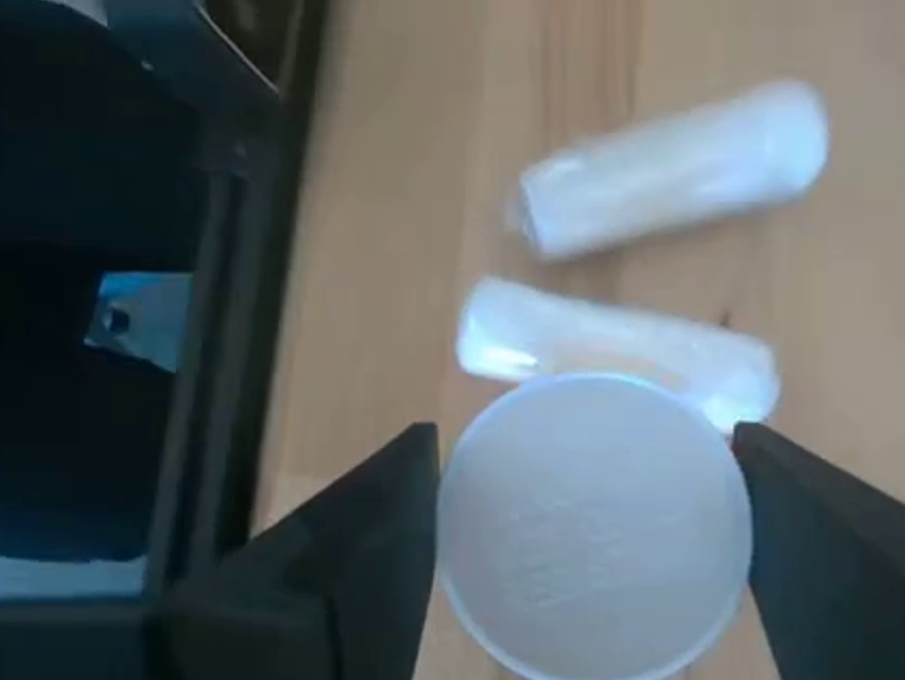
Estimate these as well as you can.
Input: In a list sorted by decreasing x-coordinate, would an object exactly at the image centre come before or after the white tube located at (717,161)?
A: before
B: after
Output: B
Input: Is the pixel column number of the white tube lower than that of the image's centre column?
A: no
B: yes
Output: A
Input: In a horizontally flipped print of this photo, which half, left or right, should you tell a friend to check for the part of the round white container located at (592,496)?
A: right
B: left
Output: B
